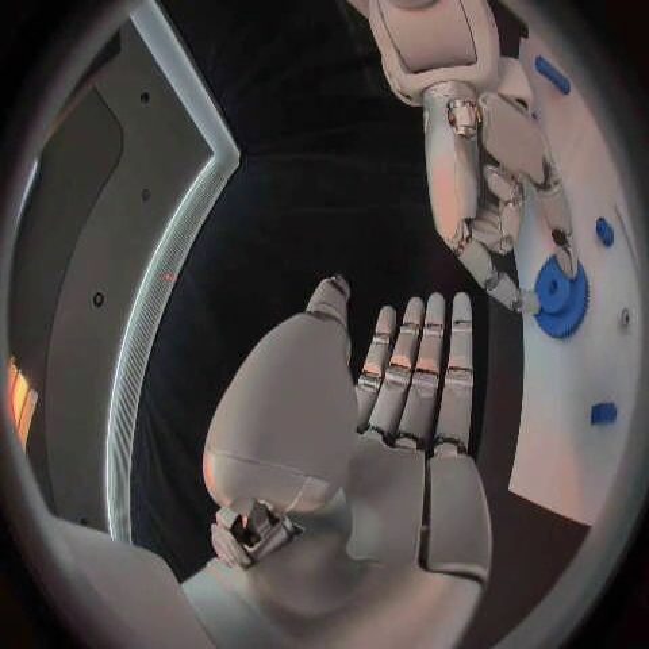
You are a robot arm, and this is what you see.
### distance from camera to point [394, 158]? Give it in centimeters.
92.4 centimeters

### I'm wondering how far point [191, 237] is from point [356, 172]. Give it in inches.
43.5 inches

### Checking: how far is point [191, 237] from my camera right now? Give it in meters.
0.986 meters

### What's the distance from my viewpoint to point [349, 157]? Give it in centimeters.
101.1 centimeters

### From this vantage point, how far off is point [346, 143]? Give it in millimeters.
1024 millimeters

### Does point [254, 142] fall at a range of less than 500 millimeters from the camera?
Nope

